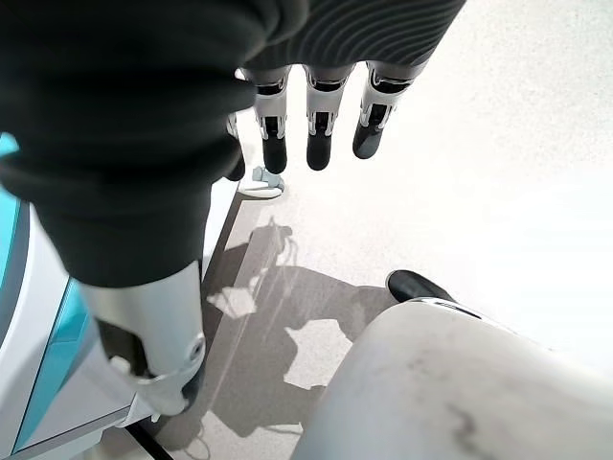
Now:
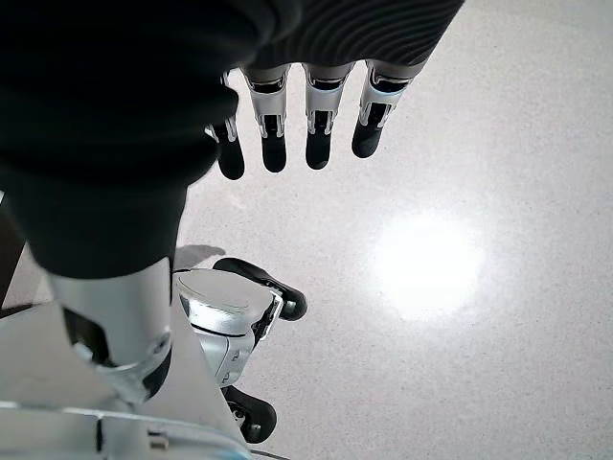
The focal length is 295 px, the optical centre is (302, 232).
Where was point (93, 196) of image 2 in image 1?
on the gripper
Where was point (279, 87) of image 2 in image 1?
on the gripper
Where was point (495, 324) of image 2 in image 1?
out of view
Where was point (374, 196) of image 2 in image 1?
[593, 223]
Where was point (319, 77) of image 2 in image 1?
on the gripper
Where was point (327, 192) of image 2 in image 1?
[525, 213]
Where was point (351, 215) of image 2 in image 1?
[556, 243]
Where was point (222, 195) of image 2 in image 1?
[398, 208]
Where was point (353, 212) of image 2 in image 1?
[560, 240]
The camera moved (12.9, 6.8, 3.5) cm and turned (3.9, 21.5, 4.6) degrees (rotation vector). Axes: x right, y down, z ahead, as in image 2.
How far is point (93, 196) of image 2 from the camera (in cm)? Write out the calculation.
Same point in image 1: it moves with the camera, so can't triangulate
Depth: about 4.4 cm
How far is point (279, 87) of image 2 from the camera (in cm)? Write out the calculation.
Same point in image 1: it moves with the camera, so can't triangulate
Depth: about 11.4 cm
